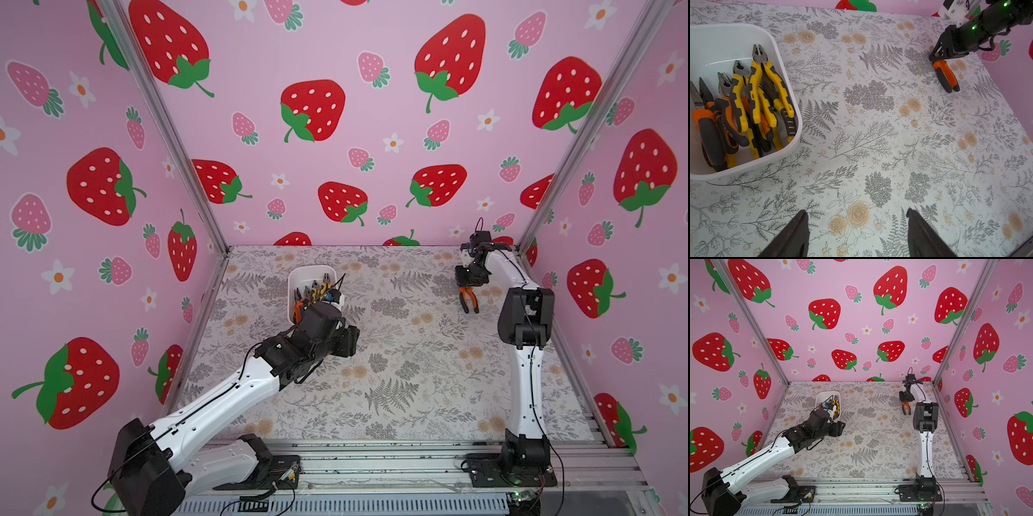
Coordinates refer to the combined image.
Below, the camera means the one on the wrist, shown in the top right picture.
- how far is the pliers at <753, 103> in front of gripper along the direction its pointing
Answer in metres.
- About 0.153 metres
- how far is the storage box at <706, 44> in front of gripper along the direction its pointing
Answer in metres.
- About 0.224 metres
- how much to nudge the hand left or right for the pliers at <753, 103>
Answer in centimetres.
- 16.6 centimetres left
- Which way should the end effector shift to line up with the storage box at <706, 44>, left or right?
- Left
